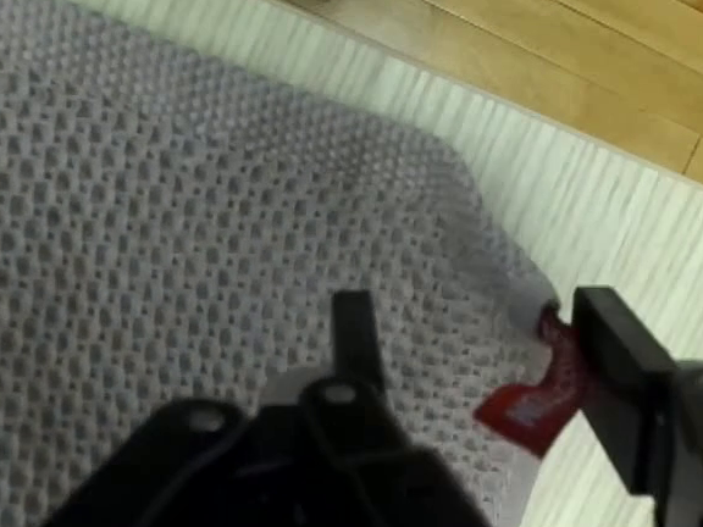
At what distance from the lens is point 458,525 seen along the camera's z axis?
0.296 ft

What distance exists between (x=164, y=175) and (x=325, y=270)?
0.042m

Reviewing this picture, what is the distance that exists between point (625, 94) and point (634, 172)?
0.767m

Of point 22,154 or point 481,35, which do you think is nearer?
point 22,154

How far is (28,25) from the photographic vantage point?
0.623ft

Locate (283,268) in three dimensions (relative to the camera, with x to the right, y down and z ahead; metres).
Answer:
(-0.016, 0.001, 0.204)

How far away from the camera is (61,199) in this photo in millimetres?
194

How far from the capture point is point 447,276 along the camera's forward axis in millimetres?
207

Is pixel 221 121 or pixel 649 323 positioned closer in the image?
pixel 221 121

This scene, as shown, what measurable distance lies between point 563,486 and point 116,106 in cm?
14.3

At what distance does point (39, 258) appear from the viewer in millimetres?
193

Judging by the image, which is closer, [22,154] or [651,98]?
[22,154]

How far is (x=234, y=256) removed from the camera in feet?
0.662

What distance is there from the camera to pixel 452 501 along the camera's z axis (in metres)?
0.094

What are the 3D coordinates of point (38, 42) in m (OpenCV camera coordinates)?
(-0.068, -0.048, 0.191)

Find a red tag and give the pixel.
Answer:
[547, 401]

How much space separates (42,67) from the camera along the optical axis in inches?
7.59

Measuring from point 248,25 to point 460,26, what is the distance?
74.1 cm
